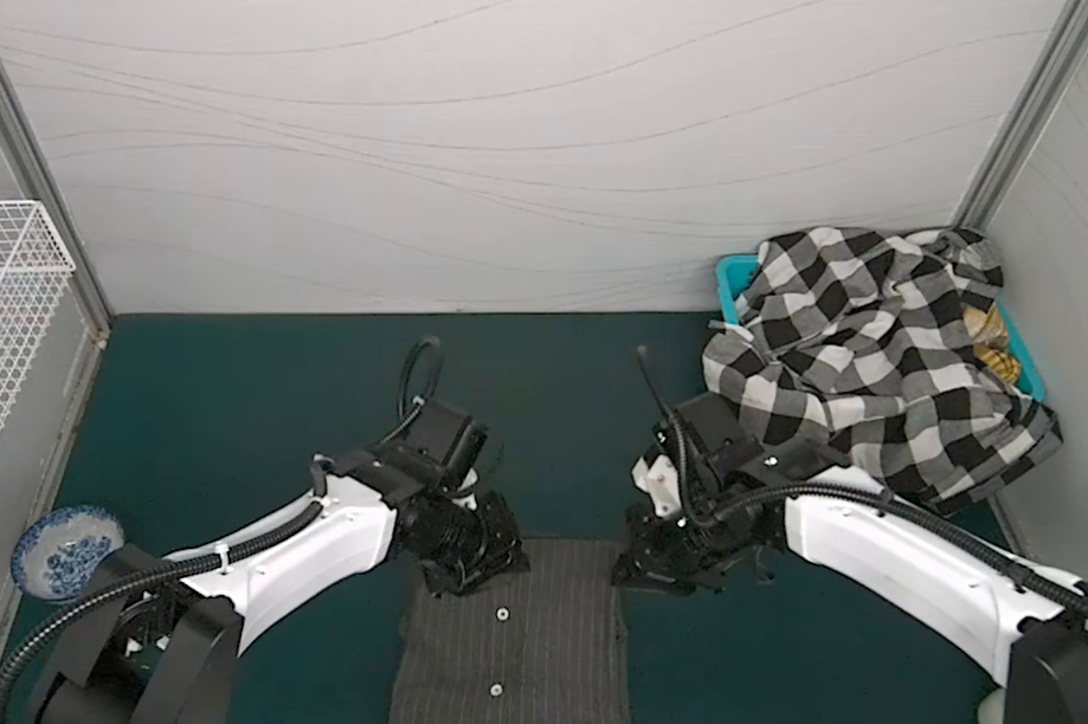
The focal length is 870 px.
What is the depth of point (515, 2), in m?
0.927
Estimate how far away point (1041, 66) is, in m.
0.986
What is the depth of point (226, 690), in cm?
48.5
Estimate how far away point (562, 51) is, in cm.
97.2
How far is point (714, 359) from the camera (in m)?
1.063
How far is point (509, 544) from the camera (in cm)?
78.5
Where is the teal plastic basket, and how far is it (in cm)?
(734, 272), 116.9 cm
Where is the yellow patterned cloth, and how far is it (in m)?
(985, 328), 1.080 m
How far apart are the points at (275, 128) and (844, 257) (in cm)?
72.9
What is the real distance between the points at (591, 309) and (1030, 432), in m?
0.565
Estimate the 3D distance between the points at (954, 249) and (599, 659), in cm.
71.7
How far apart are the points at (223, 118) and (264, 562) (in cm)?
68.7
